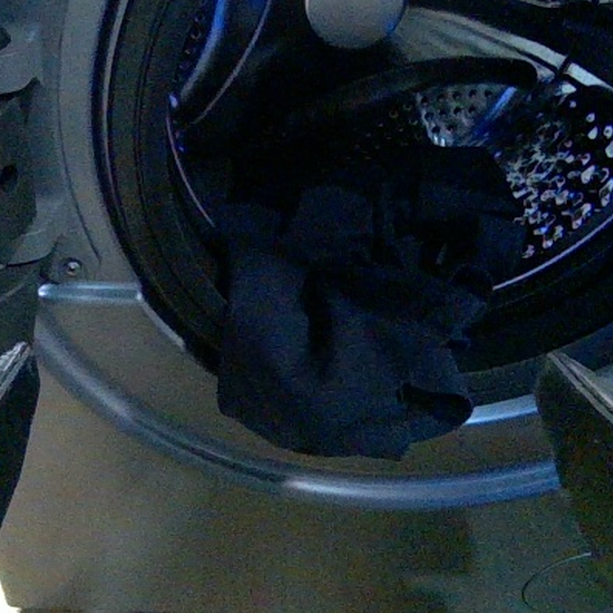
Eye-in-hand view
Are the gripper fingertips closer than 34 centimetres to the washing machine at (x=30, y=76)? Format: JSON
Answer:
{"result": true}
